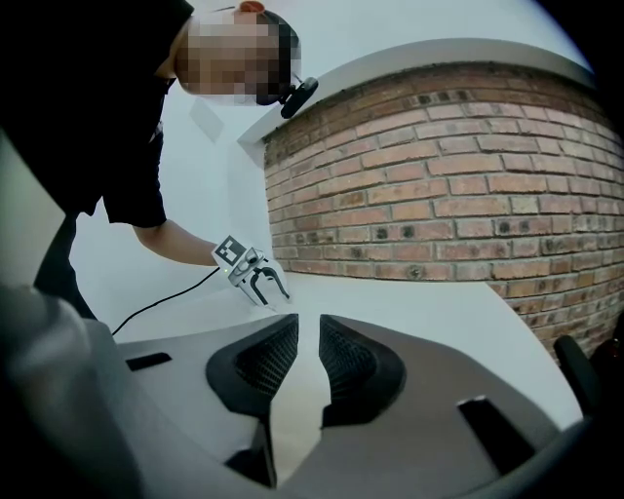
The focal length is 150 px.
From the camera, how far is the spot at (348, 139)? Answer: The depth is 44.3 centimeters.
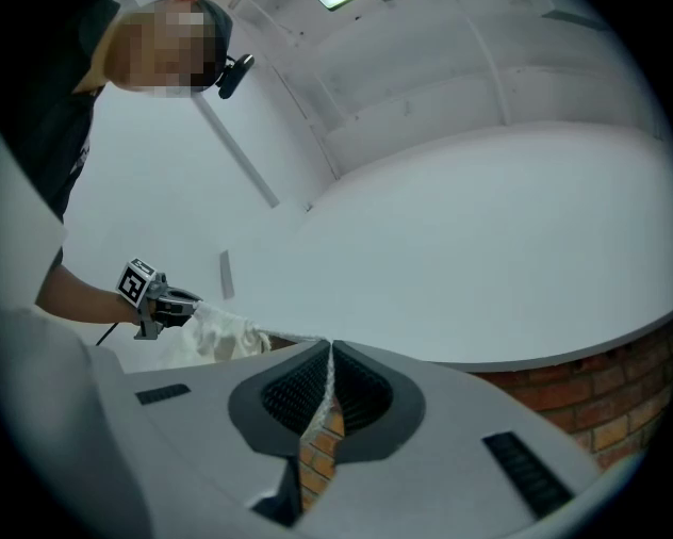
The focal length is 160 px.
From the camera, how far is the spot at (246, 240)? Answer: The depth is 78.3 centimeters.
